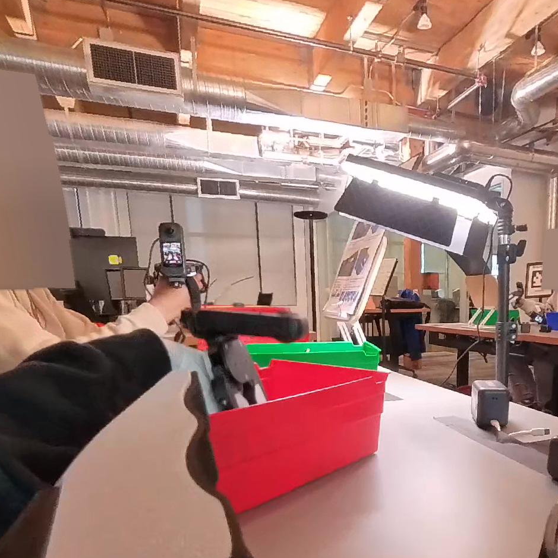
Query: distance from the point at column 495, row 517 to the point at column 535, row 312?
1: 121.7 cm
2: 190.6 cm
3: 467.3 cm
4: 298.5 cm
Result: 4
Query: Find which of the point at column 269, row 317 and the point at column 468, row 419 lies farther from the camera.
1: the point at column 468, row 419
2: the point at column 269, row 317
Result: 1
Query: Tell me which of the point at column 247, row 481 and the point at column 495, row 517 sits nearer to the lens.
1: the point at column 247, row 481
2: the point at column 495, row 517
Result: 2
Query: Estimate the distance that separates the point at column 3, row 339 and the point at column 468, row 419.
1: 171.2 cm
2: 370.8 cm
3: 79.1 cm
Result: 3
